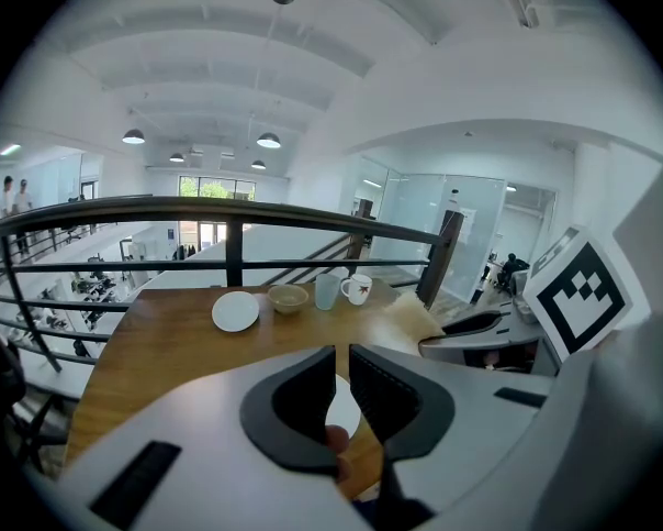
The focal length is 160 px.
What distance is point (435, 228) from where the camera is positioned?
3.362m

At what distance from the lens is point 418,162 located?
3.381 meters

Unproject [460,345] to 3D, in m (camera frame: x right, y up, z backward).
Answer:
(0.115, -0.072, -0.116)

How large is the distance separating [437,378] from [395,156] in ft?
14.826

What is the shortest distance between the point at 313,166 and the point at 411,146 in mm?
2381

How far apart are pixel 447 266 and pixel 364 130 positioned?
7.317 feet

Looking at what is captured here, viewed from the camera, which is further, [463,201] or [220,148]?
[220,148]

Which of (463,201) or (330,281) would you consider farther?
(463,201)

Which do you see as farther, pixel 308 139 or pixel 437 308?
pixel 308 139

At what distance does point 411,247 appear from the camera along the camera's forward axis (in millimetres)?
3523

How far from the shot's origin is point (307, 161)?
3.865 meters

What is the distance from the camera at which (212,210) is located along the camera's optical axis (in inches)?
17.74

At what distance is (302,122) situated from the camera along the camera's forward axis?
10.673 feet

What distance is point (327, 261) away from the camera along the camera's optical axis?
77.5cm

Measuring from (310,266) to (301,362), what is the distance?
65.3 cm

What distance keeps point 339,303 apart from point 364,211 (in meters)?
2.054

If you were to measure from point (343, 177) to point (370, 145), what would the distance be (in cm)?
94.4

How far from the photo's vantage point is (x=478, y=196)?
8.498 feet

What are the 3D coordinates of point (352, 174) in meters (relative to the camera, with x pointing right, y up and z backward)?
(0.431, 1.885, -3.163)

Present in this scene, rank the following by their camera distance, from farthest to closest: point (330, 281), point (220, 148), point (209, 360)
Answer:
1. point (220, 148)
2. point (330, 281)
3. point (209, 360)

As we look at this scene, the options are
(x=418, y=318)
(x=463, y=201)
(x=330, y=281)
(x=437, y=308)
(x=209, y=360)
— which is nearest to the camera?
(x=418, y=318)

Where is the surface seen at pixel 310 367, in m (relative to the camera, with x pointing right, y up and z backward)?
(-0.012, -0.054, -0.079)

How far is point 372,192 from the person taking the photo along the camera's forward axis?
3.963 metres
